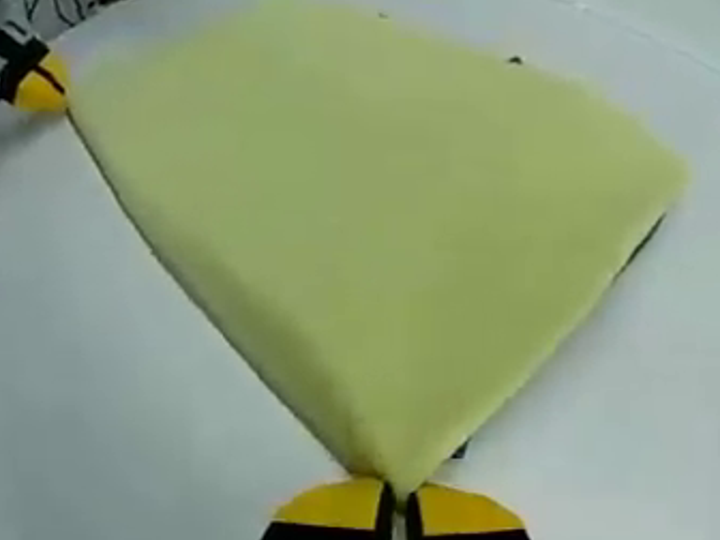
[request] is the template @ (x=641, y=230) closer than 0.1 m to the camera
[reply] nope
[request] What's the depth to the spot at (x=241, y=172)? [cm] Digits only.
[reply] 20.4
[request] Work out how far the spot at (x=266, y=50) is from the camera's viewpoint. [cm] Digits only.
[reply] 28.7
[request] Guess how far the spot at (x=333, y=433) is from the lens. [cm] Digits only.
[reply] 12.9
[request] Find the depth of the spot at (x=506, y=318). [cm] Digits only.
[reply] 13.7
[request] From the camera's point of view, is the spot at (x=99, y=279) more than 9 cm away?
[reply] yep
